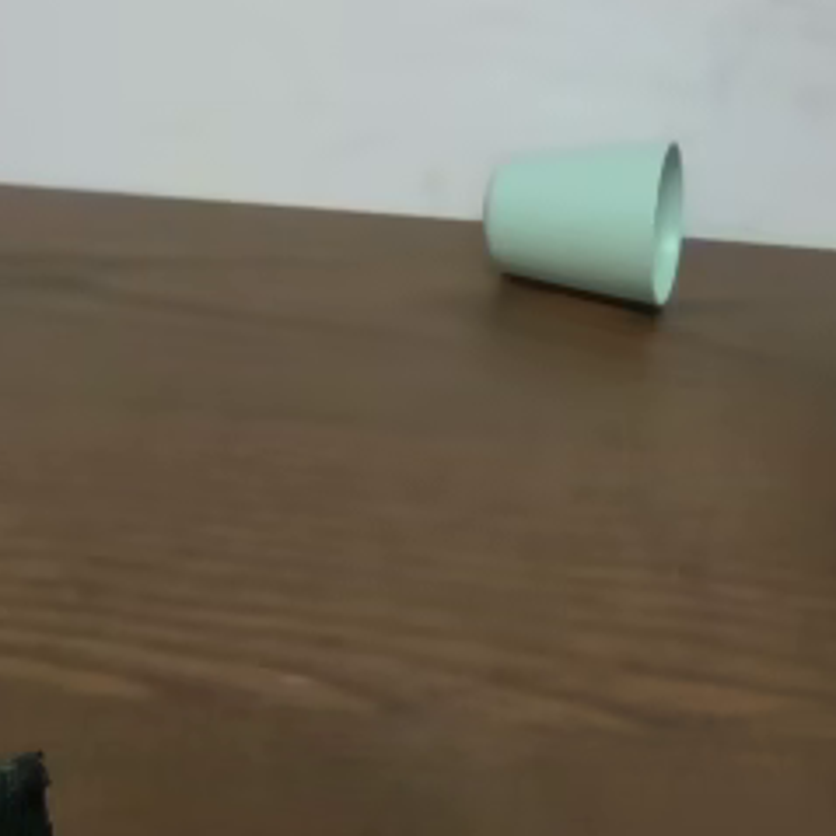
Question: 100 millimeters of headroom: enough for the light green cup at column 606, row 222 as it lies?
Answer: Yes.

